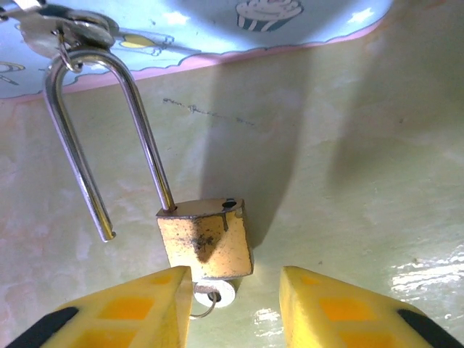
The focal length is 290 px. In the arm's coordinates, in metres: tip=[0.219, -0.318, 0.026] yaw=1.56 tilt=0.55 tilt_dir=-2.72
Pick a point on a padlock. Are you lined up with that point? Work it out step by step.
Padlock: pixel (204, 232)
Spot straight below the gripper: (235, 262)
Error right in the picture ≈ -0.009 m
Error up in the picture ≈ 0.011 m
Picture right, in the arm's axes = (cos(yaw), sin(yaw)) = (cos(1.56), sin(1.56)) = (0.011, 1.000)
Picture up, in the arm's axes = (-sin(yaw), cos(yaw)) = (-1.000, 0.011)
Move = error right × picture right + error up × picture up = -0.009 × (0.011, 1.000) + 0.011 × (-1.000, 0.011) = (-0.011, -0.009) m
New position = tip + move = (0.219, -0.318) + (-0.011, -0.009) = (0.208, -0.327) m
Distance to move = √((-0.011)² + (-0.009)²) = 0.014 m
Lined up (within 0.02 m)? 0.014 < 0.02, so yes
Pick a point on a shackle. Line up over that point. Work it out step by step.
Shackle: pixel (81, 54)
Spot straight below the gripper: (235, 262)
Error right in the picture ≈ -0.033 m
Error up in the picture ≈ 0.060 m
Picture right, in the arm's axes = (cos(yaw), sin(yaw)) = (cos(1.56), sin(1.56)) = (0.011, 1.000)
Picture up, in the arm's axes = (-sin(yaw), cos(yaw)) = (-1.000, 0.011)
Move = error right × picture right + error up × picture up = -0.033 × (0.011, 1.000) + 0.060 × (-1.000, 0.011) = (-0.060, -0.032) m
New position = tip + move = (0.219, -0.318) + (-0.060, -0.032) = (0.159, -0.350) m
Distance to move = √((-0.060)² + (-0.032)²) = 0.068 m
Lined up before the move (within 0.02 m)? 0.068 ≥ 0.02, so no
